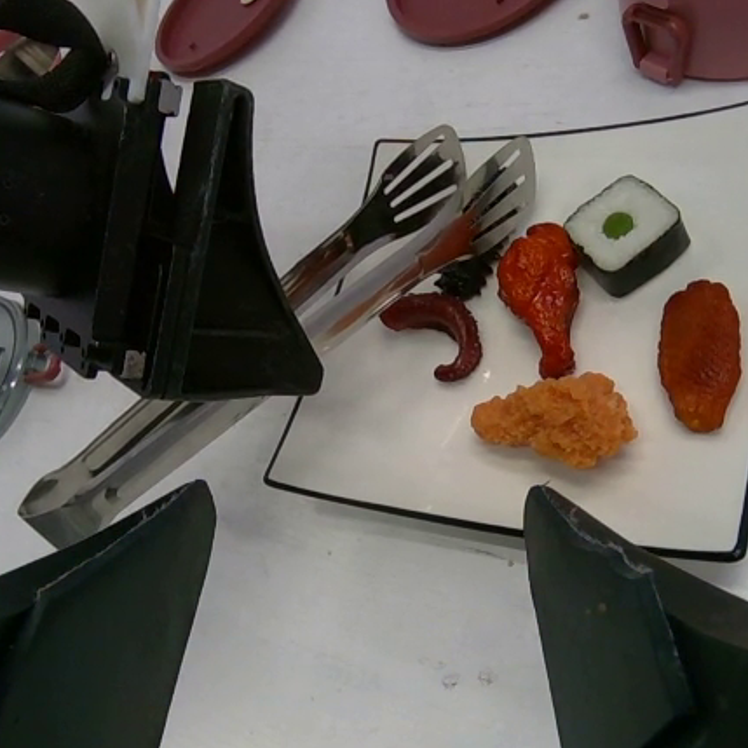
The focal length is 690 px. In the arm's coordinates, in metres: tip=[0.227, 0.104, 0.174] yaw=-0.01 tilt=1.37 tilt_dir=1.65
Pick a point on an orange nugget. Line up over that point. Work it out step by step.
Orange nugget: pixel (700, 333)
Spot straight below the gripper: (537, 626)
Gap right in the image ≈ 0.083 m
Gap up in the image ≈ 0.104 m
Image right, in the arm's axes = (cos(yaw), sin(yaw)) = (cos(-0.01), sin(-0.01)) = (1.000, -0.010)
Image up, in the arm's axes = (-sin(yaw), cos(yaw)) = (0.010, 1.000)
Move = gap right × image right + gap up × image up = 0.083 × (1.000, -0.010) + 0.104 × (0.010, 1.000) = (0.084, 0.103) m
Goal = tip + move = (0.227, 0.104) + (0.084, 0.103) = (0.311, 0.207) m
Distance to move = √(0.084² + 0.103²) = 0.133 m
Lined up already (within 0.02 m)? 0.133 ≥ 0.02, so no
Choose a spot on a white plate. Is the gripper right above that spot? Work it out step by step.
White plate: pixel (382, 440)
Spot straight below the gripper: (537, 626)
Gap right in the image ≈ -0.065 m
Gap up in the image ≈ 0.091 m
Image right, in the arm's axes = (cos(yaw), sin(yaw)) = (cos(-0.01), sin(-0.01)) = (1.000, -0.010)
Image up, in the arm's axes = (-sin(yaw), cos(yaw)) = (0.010, 1.000)
Move = gap right × image right + gap up × image up = -0.065 × (1.000, -0.010) + 0.091 × (0.010, 1.000) = (-0.064, 0.092) m
Goal = tip + move = (0.227, 0.104) + (-0.064, 0.092) = (0.163, 0.196) m
Distance to move = √((-0.064)² + 0.092²) = 0.112 m
Lined up (within 0.02 m)? 0.112 ≥ 0.02, so no
